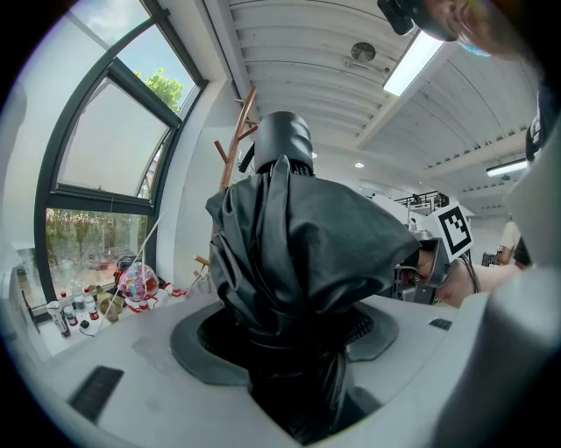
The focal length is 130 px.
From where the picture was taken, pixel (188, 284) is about 91.3 cm away.
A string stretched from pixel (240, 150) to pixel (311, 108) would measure 151.0 cm.
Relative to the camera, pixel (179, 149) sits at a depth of 92.8 cm.
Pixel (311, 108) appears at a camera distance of 158.4 cm.
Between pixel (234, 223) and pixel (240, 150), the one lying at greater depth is pixel (240, 150).
